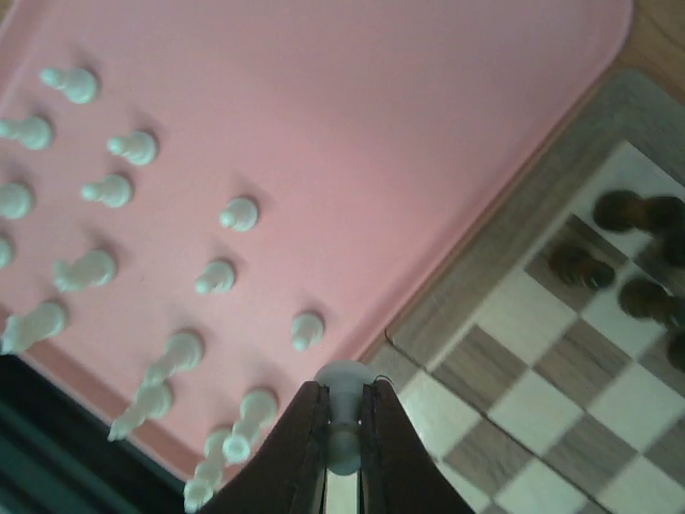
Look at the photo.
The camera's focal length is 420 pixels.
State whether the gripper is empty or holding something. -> The gripper is holding a white chess piece.
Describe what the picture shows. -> A dark gripper holds a white chess piece near the edge of a pink tray of white chess pieces, beside a wood-grain and white chessboard with some dark pieces on it.
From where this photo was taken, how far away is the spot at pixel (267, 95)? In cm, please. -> 19.2
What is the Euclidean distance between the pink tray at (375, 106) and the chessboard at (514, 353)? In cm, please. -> 12.4
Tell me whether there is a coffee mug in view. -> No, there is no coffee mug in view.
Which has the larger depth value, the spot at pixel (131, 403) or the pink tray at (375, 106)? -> spot at pixel (131, 403)
